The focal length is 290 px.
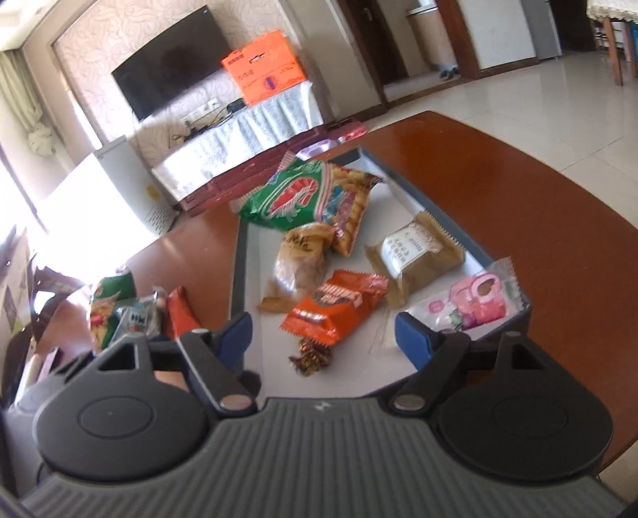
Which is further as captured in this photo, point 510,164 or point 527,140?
point 527,140

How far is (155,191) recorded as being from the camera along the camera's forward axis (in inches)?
83.38

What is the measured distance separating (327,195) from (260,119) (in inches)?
66.68

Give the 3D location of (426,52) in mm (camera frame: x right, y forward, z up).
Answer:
(1211, 2791, 2279)

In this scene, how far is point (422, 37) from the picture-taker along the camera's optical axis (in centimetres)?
264.8

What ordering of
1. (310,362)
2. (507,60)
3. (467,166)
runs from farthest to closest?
(507,60) > (467,166) > (310,362)

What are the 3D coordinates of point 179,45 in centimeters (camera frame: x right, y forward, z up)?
(-106.2, 160.7, 146.8)

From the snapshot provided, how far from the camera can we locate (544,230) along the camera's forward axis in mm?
188

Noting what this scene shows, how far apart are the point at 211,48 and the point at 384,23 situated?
2177mm

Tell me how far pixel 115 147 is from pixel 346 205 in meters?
2.238

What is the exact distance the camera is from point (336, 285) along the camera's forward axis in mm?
210

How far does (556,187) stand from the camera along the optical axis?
0.213 m

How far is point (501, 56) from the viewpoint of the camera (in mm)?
1946

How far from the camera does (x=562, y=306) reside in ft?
0.461

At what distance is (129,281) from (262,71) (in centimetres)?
166.2

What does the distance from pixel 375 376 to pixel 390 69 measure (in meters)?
3.710

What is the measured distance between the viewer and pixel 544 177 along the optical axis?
0.229 meters

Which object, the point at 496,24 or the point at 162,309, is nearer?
the point at 162,309

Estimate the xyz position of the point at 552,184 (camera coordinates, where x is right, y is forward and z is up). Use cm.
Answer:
(22.0, 21.7, 5.9)

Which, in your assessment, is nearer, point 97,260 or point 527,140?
point 527,140

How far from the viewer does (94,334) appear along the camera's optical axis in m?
0.299

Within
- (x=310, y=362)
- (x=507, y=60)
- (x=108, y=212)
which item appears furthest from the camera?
(x=507, y=60)

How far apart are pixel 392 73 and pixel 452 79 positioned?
99.7cm
